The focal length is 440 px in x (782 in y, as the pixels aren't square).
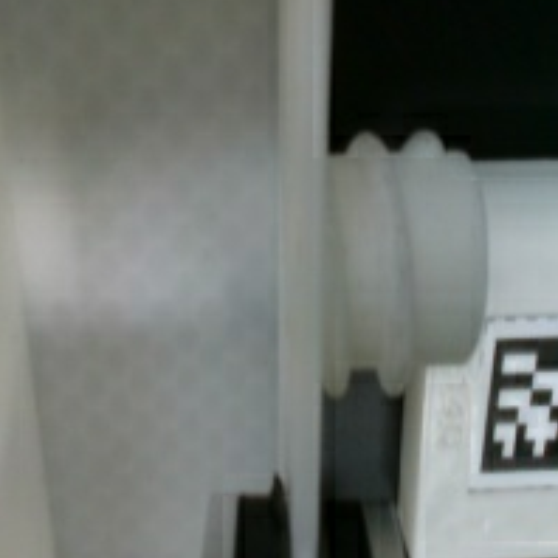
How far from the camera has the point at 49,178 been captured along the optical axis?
85 millimetres

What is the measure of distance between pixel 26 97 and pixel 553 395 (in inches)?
4.50

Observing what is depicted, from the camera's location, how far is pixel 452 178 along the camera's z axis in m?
0.068

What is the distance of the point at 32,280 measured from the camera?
0.091m

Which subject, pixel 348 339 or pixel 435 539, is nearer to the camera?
pixel 348 339

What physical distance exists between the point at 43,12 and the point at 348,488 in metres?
0.094

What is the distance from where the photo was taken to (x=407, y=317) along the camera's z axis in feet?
0.213

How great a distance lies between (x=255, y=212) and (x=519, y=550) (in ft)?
0.261

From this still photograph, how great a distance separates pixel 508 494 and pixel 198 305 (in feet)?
0.254

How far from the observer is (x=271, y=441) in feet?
0.364

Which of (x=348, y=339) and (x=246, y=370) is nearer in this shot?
(x=348, y=339)

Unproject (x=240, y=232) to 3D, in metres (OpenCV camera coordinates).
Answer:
(-0.009, -0.006, 0.101)

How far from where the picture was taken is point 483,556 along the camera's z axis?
0.109 meters

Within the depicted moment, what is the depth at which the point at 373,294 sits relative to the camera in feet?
0.214

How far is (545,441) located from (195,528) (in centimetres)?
8.5

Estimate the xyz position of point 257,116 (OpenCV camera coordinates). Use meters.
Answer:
(-0.005, -0.020, 0.096)

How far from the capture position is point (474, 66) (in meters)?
0.097

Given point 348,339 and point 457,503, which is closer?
point 348,339

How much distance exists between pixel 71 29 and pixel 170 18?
0.065 ft

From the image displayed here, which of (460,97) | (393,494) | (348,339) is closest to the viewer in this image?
(348,339)

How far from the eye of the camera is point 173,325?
4.10 inches

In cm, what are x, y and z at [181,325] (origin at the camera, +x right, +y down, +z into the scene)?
(-2.3, 0.6, 10.4)

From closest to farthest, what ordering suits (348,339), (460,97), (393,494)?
1. (348,339)
2. (460,97)
3. (393,494)
